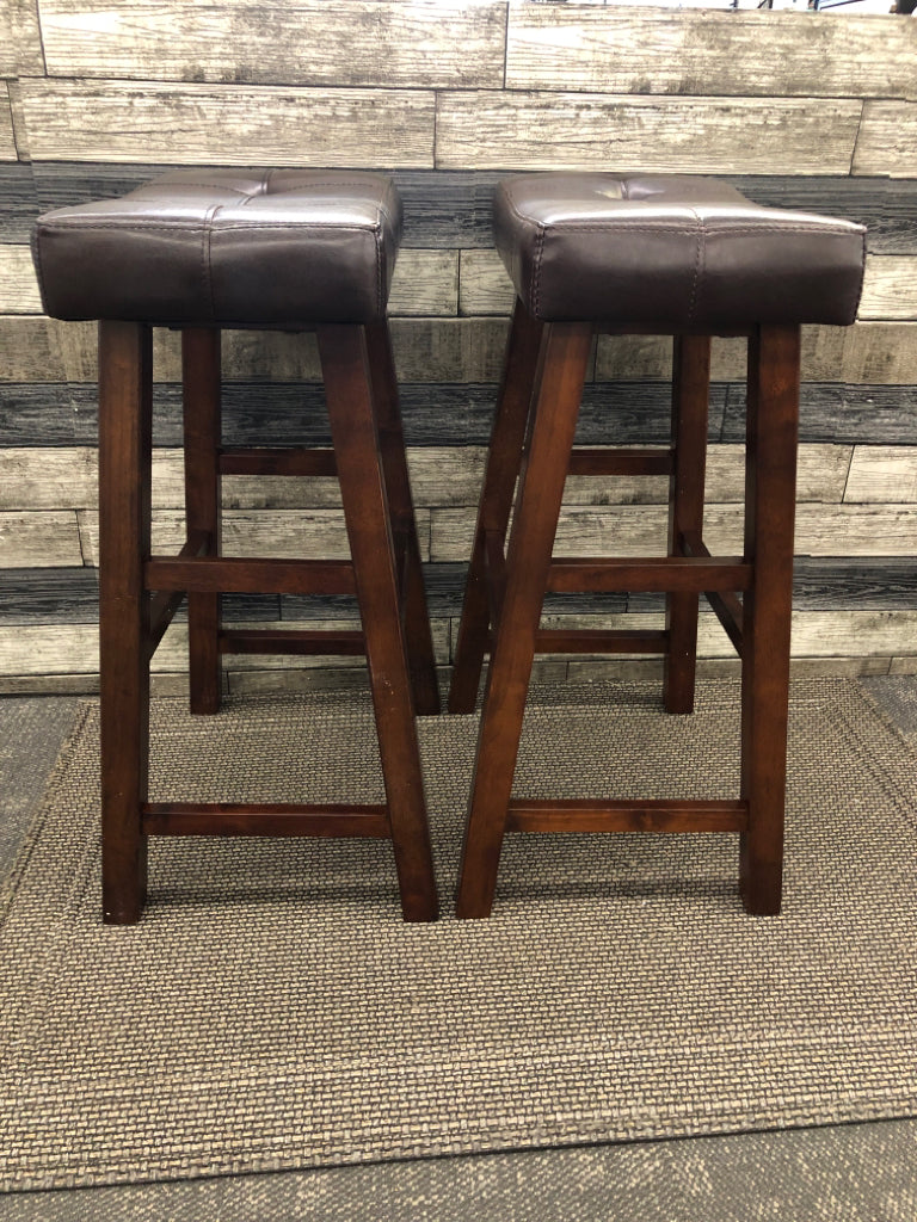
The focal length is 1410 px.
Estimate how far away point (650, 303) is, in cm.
138.2
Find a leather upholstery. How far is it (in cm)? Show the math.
Location: (670, 253)
Edge pixels: (494, 227), (861, 275)
Apparent span = √((861 − 494)² + (275 − 227)²) = 370 px
Physical span ≈ 36.2 cm
Depth = focal length × physical span ÷ apparent span = 1410 × 36.2 ÷ 370 = 138.0 cm
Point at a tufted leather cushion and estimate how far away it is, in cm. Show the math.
Location: (223, 250)
Edge pixels: (37, 260), (400, 235)
Apparent span = √((400 − 37)² + (260 − 235)²) = 364 px
Physical span ≈ 35.3 cm
Depth = focal length × physical span ÷ apparent span = 1410 × 35.3 ÷ 364 = 136.7 cm
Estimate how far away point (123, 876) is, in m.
1.62
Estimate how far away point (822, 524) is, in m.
2.15
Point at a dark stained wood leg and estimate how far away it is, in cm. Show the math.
Location: (519, 611)
Edge pixels: (471, 914), (568, 322)
Apparent span = √((568 − 471)² + (914 − 322)²) = 600 px
Physical span ≈ 65.8 cm
Depth = focal length × physical span ÷ apparent span = 1410 × 65.8 ÷ 600 = 154.6 cm
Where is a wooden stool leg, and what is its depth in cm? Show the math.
Location: (123, 606)
Edge pixels: (123, 322), (123, 924)
Apparent span = 924 − 322 = 602 px
Physical span ≈ 65.7 cm
Depth = focal length × physical span ÷ apparent span = 1410 × 65.7 ÷ 602 = 153.9 cm
